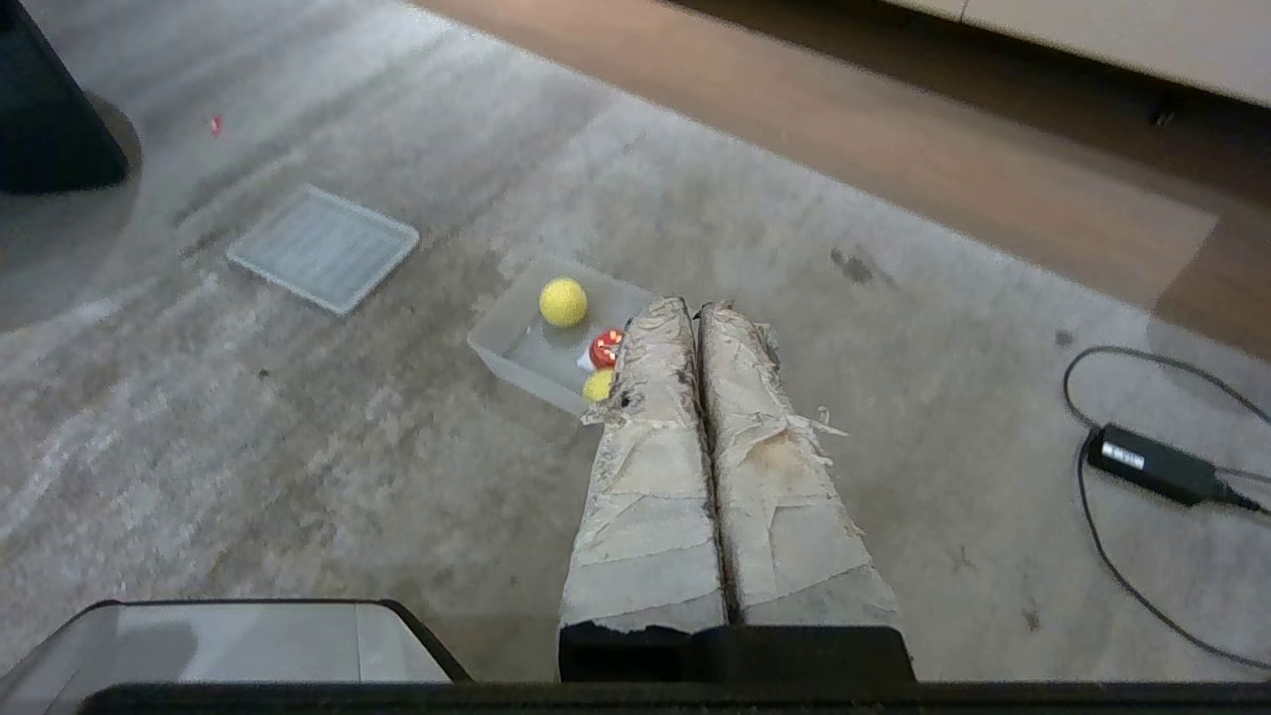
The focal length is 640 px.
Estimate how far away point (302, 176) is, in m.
1.137
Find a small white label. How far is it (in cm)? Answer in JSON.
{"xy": [1114, 453], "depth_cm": 72.4}
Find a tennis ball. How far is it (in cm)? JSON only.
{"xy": [562, 299], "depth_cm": 86.3}
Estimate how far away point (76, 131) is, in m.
1.062
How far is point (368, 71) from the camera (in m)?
1.323
